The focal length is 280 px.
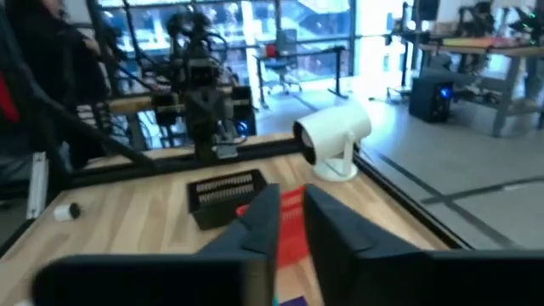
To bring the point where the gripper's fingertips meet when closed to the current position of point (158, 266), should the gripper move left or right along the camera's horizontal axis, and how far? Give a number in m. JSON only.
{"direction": "left", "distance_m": 0.025}

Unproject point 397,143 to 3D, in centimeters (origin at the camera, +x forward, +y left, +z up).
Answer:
(268.7, -123.3, 7.3)

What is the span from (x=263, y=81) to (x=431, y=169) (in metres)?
2.818

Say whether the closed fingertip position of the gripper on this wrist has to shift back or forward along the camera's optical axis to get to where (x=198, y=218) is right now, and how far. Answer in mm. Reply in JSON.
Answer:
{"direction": "forward", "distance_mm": 381}

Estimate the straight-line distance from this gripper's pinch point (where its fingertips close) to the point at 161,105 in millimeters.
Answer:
457

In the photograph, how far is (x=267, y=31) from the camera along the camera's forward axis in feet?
13.784

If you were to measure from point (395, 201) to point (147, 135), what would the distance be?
151.8 cm

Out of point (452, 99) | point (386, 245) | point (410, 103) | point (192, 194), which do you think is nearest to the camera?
point (386, 245)

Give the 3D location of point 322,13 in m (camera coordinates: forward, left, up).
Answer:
(4.268, -0.806, 2.126)

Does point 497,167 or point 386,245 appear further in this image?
point 497,167

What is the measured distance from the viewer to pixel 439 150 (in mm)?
2490

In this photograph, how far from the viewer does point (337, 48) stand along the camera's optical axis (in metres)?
4.440

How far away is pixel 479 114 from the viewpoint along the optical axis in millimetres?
3117

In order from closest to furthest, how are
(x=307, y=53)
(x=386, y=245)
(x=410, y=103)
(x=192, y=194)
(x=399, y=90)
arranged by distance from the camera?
(x=386, y=245) → (x=192, y=194) → (x=410, y=103) → (x=399, y=90) → (x=307, y=53)

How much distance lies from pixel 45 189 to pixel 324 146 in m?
0.634

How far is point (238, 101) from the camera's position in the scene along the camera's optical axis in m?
0.550

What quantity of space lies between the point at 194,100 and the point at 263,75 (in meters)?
3.939

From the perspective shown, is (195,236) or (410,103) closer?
(195,236)

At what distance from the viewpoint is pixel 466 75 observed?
289.1 centimetres

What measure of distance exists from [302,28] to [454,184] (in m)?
3.248

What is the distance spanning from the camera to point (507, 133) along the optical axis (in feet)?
8.832

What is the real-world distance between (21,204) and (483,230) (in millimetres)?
2024

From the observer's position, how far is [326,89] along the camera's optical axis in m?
4.443

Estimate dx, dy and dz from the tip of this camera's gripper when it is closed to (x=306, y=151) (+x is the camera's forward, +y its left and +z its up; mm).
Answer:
(527, -72, 16)

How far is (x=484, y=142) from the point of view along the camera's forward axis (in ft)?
8.431

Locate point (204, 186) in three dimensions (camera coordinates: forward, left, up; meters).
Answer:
(0.580, 0.138, -0.075)

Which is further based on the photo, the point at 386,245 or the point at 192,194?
the point at 192,194
